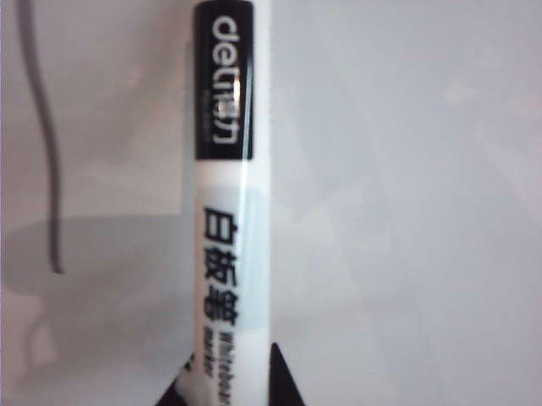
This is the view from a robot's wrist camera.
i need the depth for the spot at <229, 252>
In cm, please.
8.0
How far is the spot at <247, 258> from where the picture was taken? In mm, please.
82
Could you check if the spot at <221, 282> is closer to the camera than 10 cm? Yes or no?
yes
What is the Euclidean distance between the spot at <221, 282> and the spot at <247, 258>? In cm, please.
0.7
